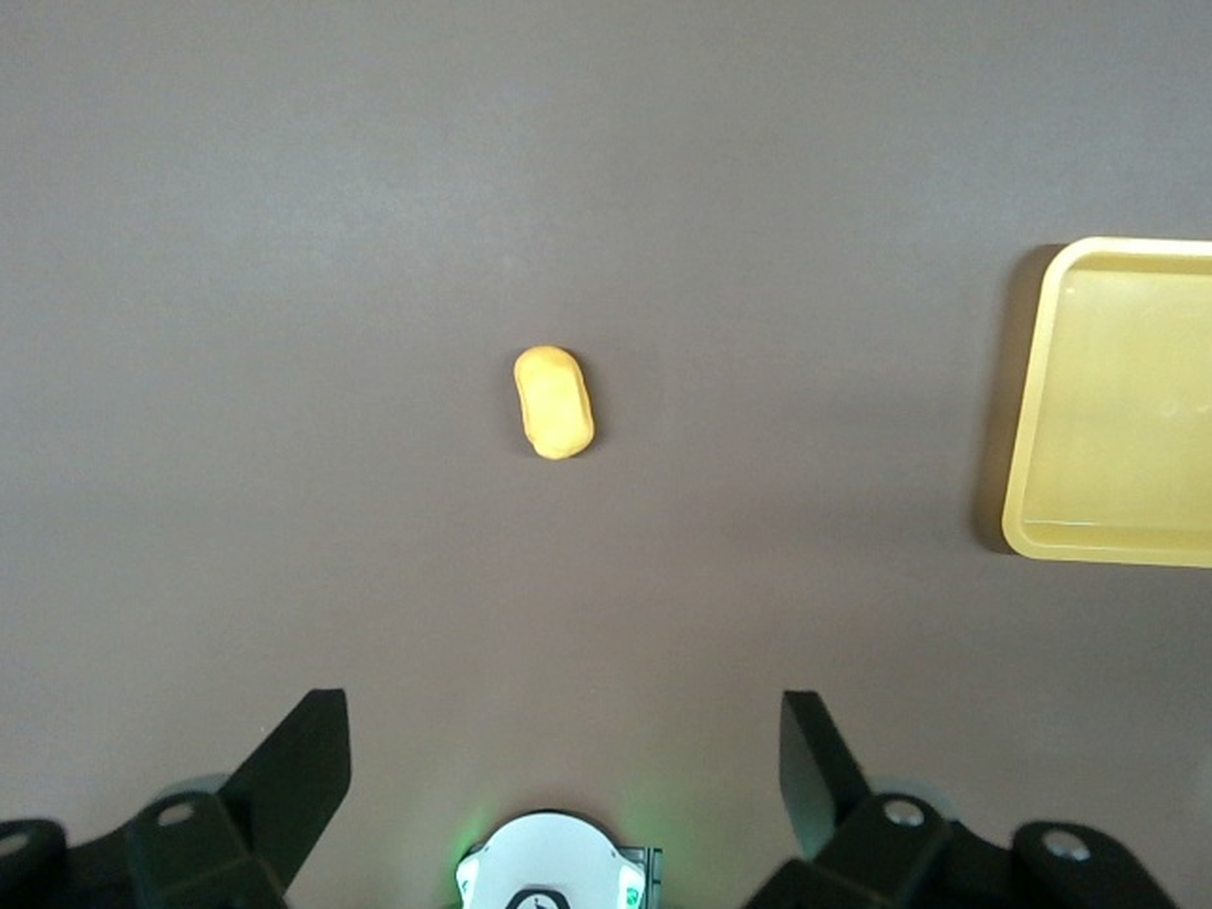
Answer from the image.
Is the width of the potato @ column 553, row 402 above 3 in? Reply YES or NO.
NO

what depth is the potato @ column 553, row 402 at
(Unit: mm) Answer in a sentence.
The camera is separated from the potato @ column 553, row 402 by 573 mm.

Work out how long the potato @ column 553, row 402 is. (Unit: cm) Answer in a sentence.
The real-world length of the potato @ column 553, row 402 comes to approximately 9.1 cm.

